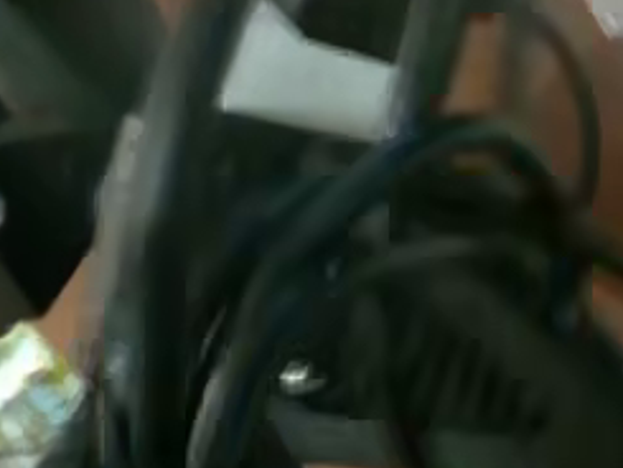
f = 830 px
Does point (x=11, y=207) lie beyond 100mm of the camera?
yes
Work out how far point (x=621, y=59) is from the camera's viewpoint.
Approximately 1060mm.
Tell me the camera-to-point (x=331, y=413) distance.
Maybe 160mm.
